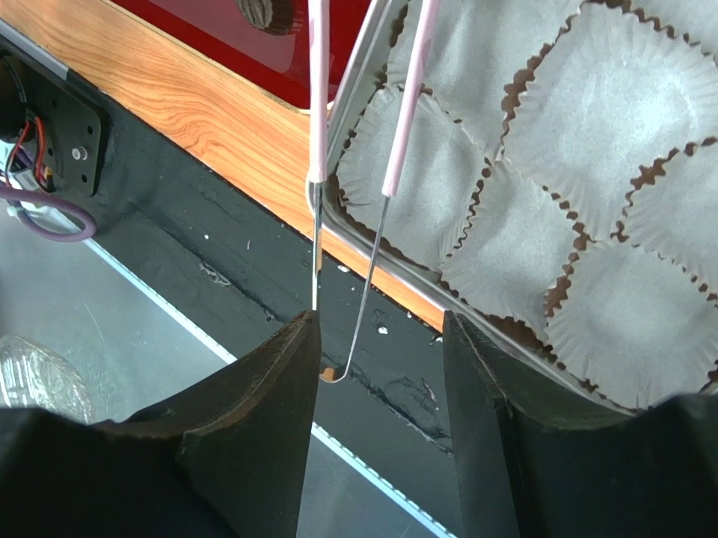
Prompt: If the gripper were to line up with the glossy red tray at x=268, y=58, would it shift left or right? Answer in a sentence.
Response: Compared with the jaws, the glossy red tray at x=268, y=58 is off to the left.

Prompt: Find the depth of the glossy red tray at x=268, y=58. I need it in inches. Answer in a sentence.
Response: Relative to the camera, the glossy red tray at x=268, y=58 sits at a depth of 10.4 inches.

